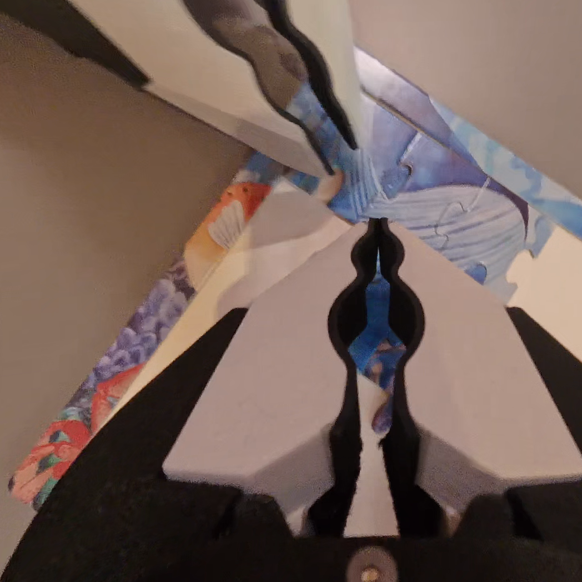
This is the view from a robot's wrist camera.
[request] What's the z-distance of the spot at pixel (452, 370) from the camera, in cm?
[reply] Around 7.7cm
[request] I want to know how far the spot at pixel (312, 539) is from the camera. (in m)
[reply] Around 0.055m
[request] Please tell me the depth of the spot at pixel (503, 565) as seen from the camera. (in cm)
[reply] Around 4.8cm
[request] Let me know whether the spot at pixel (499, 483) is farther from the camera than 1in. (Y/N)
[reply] Y
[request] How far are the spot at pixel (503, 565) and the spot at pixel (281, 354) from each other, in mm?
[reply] Around 49mm
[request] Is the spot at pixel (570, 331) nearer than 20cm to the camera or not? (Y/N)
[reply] Y
